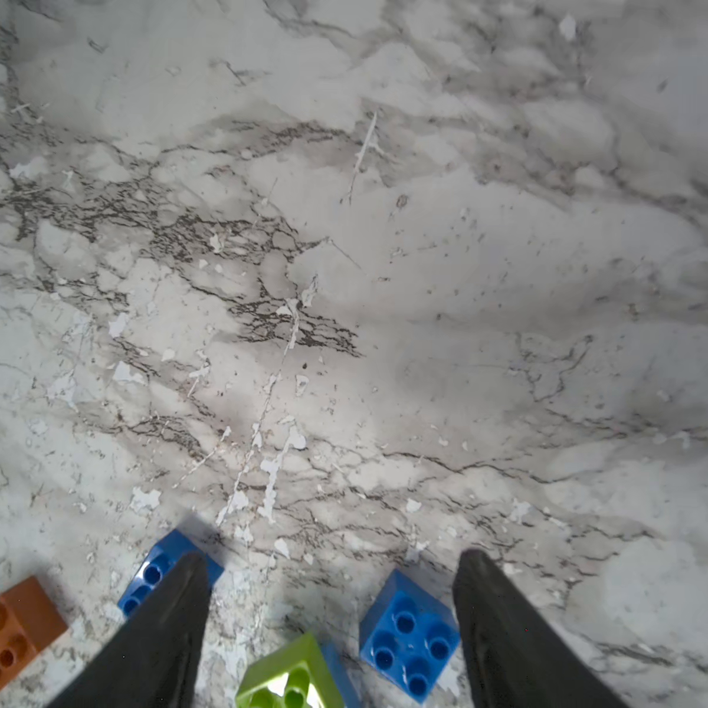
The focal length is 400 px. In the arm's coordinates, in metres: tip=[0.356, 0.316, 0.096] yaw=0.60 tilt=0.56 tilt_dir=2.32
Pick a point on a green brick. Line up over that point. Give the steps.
Green brick: pixel (285, 674)
Spot straight below the gripper: (342, 484)
Gap right in the picture ≈ -0.020 m
Gap up in the picture ≈ -0.060 m
Picture right, in the arm's axes = (cos(yaw), sin(yaw)) = (cos(0.60), sin(0.60)) = (0.825, 0.565)
Picture up, in the arm's axes = (-sin(yaw), cos(yaw)) = (-0.565, 0.825)
Move = gap right × picture right + gap up × picture up = -0.020 × (0.825, 0.565) + (-0.060) × (-0.565, 0.825) = (0.017, -0.061) m
Goal = tip + move = (0.356, 0.316) + (0.017, -0.061) = (0.373, 0.255) m
Distance to move = √(0.017² + (-0.061)²) = 0.063 m
Lined up to begin with (within 0.02 m)? 0.063 ≥ 0.02, so no
